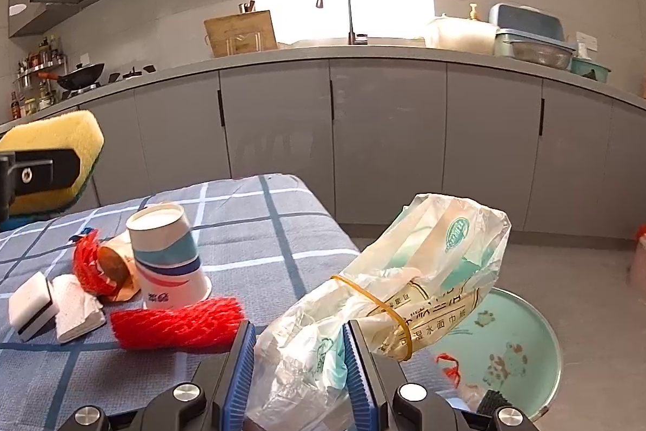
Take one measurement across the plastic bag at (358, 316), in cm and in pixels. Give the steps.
Real size ~ 4.5 cm
Endpoints: (326, 281), (398, 359)
Size in the image = sqrt((398 - 326)**2 + (359 - 281)**2) = 106 px
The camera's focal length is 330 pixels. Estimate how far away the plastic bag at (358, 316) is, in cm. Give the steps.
Depth = focal length * real size / size in the image = 330 * 4.5 / 106 = 14.0 cm
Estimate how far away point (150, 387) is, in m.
0.206
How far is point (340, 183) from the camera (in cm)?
126.8
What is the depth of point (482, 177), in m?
1.127
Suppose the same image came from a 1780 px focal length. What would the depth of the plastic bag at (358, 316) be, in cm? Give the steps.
Depth = focal length * real size / size in the image = 1780 * 4.5 / 106 = 75.6 cm
